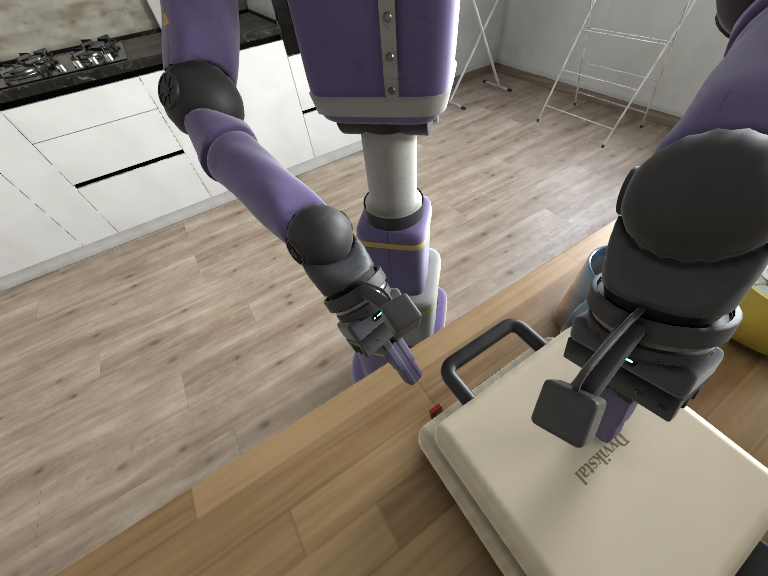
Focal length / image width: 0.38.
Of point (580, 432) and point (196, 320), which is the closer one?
point (580, 432)

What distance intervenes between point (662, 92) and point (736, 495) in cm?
331.7

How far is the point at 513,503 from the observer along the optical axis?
23.3 cm

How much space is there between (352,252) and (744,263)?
259 millimetres

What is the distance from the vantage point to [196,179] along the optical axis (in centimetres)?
205.4

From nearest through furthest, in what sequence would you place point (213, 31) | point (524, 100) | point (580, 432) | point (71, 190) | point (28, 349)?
point (580, 432)
point (213, 31)
point (28, 349)
point (71, 190)
point (524, 100)

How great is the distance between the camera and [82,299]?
180.1 cm

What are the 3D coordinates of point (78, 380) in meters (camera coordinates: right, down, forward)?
(-1.448, 0.438, 1.470)

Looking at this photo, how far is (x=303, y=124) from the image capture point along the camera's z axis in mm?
2199

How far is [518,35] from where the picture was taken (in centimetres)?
310.2

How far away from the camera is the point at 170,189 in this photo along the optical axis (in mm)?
2009

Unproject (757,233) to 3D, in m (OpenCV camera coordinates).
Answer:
(0.160, -0.023, 0.133)

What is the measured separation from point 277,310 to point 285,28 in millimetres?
1636

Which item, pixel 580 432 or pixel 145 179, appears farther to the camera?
pixel 145 179

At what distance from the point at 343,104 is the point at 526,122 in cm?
286.2

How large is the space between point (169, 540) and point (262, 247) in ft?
5.893

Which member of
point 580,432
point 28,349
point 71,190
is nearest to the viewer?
point 580,432

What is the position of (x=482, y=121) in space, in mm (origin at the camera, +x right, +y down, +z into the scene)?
(878, -1485, 2765)

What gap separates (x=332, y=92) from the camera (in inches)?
16.31

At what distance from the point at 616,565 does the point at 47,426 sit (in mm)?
2013

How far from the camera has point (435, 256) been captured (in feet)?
2.642

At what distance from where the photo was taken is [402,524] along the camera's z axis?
314mm

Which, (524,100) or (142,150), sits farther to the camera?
(524,100)
